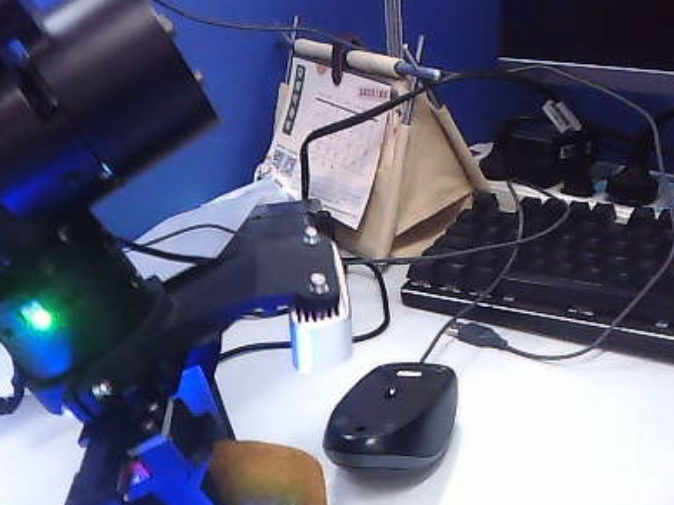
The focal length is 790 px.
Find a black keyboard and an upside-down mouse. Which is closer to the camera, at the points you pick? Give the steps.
Black keyboard: pixel (673, 291), depth ≈ 48.7 cm
Upside-down mouse: pixel (394, 415), depth ≈ 40.2 cm
Comparison: 40.2 < 48.7
Closer to the camera: upside-down mouse
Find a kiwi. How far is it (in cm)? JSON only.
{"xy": [274, 502], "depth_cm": 33.7}
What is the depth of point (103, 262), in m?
0.289
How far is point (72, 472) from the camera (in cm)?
45.7
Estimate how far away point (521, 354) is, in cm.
51.0
